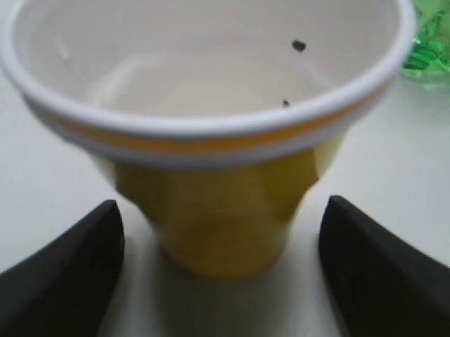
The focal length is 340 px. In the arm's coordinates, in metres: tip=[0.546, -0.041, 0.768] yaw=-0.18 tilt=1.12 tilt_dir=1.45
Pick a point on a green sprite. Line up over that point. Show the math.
Green sprite: at (430, 45)
Where the gripper would land: (223, 231)
Offset right in the picture: about 0.106 m
Offset up in the picture: about 0.095 m
Picture right, in the arm's axes = (cos(yaw), sin(yaw)) = (cos(-0.18), sin(-0.18)) = (0.984, -0.179)
Picture up, in the arm's axes = (-sin(yaw), cos(yaw)) = (0.179, 0.984)
Move = offset right * picture right + offset up * picture up = 0.106 * (0.984, -0.179) + 0.095 * (0.179, 0.984) = (0.121, 0.075) m
New position = tip + move = (0.546, -0.041) + (0.121, 0.075) = (0.667, 0.034) m
Distance to move = sqrt(0.121^2 + 0.075^2) = 0.142 m
Lined up already (within 0.02 m)? 0.142 >= 0.02, so no
